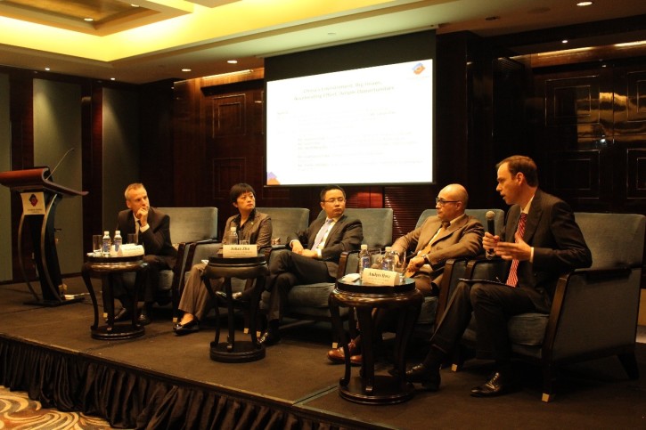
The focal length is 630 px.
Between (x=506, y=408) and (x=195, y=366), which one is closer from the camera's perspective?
(x=506, y=408)

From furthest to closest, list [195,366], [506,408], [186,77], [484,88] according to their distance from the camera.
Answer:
1. [186,77]
2. [484,88]
3. [195,366]
4. [506,408]

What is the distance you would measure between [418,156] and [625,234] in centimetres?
234

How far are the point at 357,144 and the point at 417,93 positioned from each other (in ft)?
2.40

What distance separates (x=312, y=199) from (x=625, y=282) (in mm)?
3604

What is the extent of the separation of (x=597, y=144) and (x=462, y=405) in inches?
145

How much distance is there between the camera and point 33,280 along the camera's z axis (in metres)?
6.96

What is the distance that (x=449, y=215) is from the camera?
12.3 ft

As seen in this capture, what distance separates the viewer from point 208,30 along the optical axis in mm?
5719

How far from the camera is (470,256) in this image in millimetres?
3518

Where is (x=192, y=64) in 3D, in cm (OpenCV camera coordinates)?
(-137, -158, 660)

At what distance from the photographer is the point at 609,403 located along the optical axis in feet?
9.07

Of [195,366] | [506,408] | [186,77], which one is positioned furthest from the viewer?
[186,77]

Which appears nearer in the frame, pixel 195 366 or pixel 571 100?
pixel 195 366

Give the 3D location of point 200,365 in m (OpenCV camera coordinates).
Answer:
(-0.67, 0.83, 3.45)

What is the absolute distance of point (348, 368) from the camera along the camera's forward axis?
116 inches

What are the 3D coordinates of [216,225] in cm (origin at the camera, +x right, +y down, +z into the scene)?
(-91, 9, 536)

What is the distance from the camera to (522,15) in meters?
4.82

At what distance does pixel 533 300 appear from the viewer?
2975 mm

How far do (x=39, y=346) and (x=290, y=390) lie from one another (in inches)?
74.1

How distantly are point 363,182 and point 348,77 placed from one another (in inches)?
37.9

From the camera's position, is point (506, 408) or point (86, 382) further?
point (86, 382)

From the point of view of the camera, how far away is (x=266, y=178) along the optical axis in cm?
639
